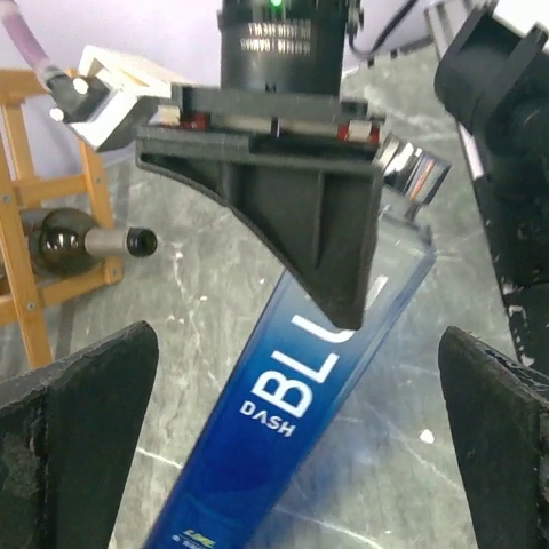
**Question:** On which side, left or right, of the fingers is the bottle @ (70, 243)?
**Answer:** From what I can see, left.

**Question:** Is the black cap left or right of the gripper, and by how much? Answer in inches.
**Answer:** Maybe 6.2 inches left.

**Question:** Ignoring left-right and up-down, how far ahead of the fingers along the gripper's axis is the black cap? Answer in inches.
**Answer:** It's 9.1 inches.

**Question:** How far ahead, along the approach direction, is the bottle @ (70, 243) from the gripper fingers? Answer in inches.
**Answer:** 10.0 inches in the pointing direction.

